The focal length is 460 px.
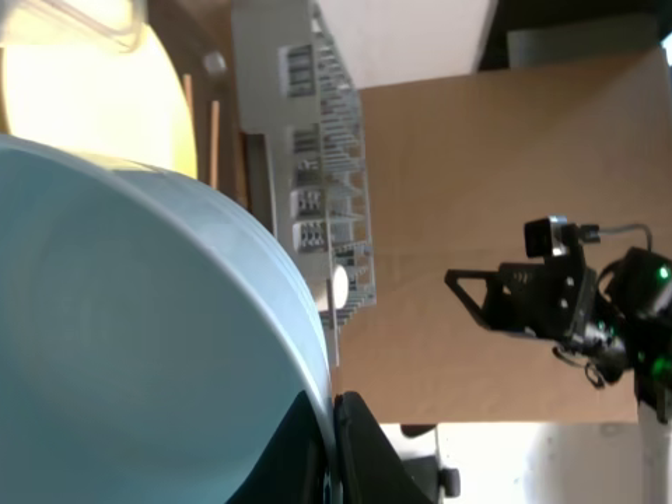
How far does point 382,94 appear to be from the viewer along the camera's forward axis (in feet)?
3.538

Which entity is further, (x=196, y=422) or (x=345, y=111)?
(x=345, y=111)

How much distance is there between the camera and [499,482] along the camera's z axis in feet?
11.025

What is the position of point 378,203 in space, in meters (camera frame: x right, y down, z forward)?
(0.101, -0.115, 1.089)

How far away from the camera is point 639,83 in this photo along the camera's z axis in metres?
0.993

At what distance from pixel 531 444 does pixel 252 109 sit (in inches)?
137.73

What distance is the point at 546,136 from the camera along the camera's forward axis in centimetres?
102.6

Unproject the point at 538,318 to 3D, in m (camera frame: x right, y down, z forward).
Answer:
(0.180, 0.059, 0.410)

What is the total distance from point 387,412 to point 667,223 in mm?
751

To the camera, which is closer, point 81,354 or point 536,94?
point 81,354

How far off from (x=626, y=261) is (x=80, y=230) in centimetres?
50.9

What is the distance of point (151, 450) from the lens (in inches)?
5.41

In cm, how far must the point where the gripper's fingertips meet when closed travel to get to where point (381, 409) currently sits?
106.5

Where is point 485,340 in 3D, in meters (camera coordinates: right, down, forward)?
(0.343, 0.205, 1.056)

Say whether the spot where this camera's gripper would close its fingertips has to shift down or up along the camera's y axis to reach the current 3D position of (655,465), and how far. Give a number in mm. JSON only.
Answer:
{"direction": "down", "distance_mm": 184}

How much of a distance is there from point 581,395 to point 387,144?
2.366 ft

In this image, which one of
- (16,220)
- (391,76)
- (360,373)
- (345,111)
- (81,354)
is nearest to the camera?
(16,220)

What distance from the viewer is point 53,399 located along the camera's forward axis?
0.133m

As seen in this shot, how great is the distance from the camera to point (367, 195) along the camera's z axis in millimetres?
1019

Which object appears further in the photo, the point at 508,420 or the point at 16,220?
the point at 508,420

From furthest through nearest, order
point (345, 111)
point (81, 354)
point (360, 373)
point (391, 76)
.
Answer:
point (360, 373), point (391, 76), point (345, 111), point (81, 354)

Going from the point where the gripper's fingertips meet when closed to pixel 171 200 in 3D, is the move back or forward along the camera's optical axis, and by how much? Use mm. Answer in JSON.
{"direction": "back", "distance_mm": 17}

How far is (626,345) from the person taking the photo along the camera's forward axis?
46.6 centimetres

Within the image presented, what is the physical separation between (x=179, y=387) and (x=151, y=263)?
39mm

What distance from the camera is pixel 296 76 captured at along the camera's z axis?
0.547m

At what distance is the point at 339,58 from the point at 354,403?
74.6 centimetres

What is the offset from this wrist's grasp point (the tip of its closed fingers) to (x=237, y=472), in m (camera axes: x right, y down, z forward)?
(-0.026, 0.032, 0.039)
